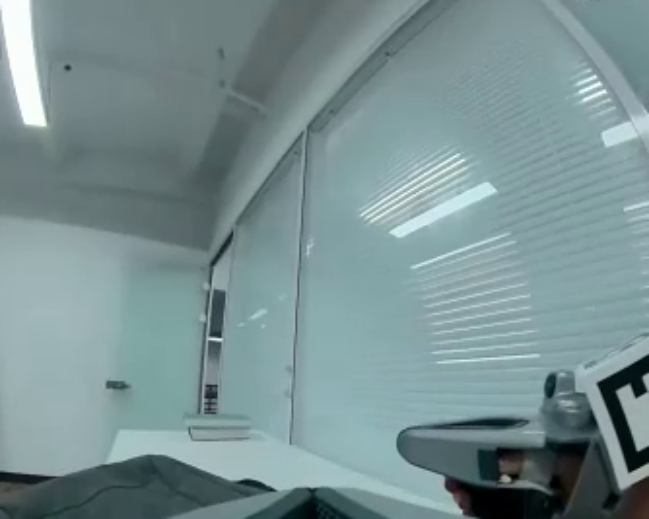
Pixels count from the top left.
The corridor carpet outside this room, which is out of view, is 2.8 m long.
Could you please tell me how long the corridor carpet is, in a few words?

2.8 m long

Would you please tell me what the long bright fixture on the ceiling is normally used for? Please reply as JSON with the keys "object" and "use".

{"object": "ceiling light", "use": "lighting the room"}

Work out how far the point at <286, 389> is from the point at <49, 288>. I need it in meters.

From the point at <286, 389> to the point at <49, 288> it is 2.69 m.

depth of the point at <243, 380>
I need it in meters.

The estimated depth of the point at <243, 380> from the camera is 1.47 m.

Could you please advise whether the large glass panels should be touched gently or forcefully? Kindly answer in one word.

Gently

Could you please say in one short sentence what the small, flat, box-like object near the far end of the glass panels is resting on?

It is resting on a long white surface.

